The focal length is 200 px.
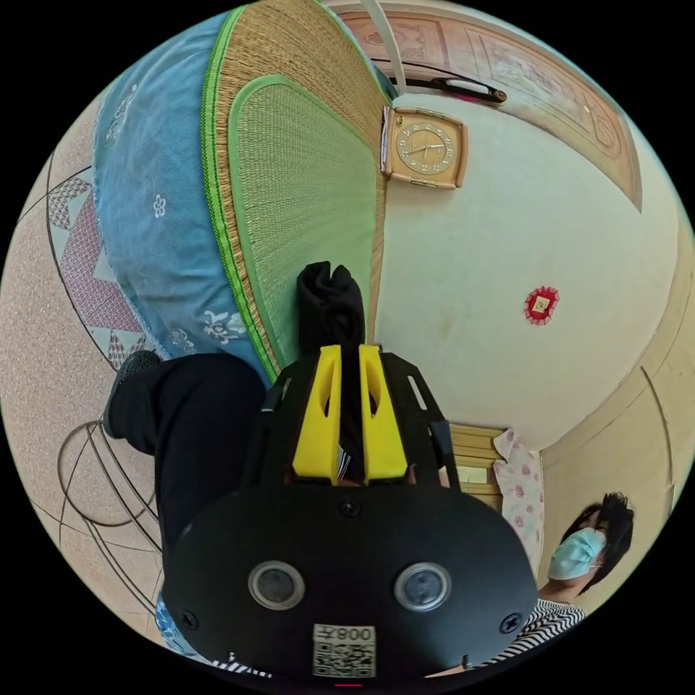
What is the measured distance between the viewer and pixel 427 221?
3.572 feet

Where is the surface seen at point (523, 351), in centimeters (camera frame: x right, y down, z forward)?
(156.1, -3.2, 143.8)

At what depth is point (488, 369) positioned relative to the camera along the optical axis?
1.698m

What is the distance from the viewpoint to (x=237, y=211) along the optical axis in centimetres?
19.3

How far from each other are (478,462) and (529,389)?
1057 mm

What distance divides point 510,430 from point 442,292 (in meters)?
2.274

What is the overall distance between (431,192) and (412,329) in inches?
41.94

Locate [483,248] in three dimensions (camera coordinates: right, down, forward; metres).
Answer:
(0.886, -0.703, 1.069)

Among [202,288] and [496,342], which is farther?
[496,342]

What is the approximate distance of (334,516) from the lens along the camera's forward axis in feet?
0.150

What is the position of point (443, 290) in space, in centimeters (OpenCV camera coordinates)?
(69.3, -47.4, 137.1)

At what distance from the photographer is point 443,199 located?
95.5 cm

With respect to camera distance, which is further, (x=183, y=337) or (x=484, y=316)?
(x=484, y=316)

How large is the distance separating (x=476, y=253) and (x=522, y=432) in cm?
263.5

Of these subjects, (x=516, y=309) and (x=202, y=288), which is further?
(x=516, y=309)

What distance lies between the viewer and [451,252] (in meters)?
1.167

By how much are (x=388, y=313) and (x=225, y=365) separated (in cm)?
148.9

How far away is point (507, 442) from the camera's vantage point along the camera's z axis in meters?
2.075

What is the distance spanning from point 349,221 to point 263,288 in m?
0.483

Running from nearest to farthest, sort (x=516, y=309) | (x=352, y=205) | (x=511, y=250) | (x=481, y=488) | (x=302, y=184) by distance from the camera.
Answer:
(x=302, y=184), (x=352, y=205), (x=511, y=250), (x=516, y=309), (x=481, y=488)

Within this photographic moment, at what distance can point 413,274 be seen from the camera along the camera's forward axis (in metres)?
1.368

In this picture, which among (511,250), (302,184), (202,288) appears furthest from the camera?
(511,250)

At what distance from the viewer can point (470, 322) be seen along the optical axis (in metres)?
1.464
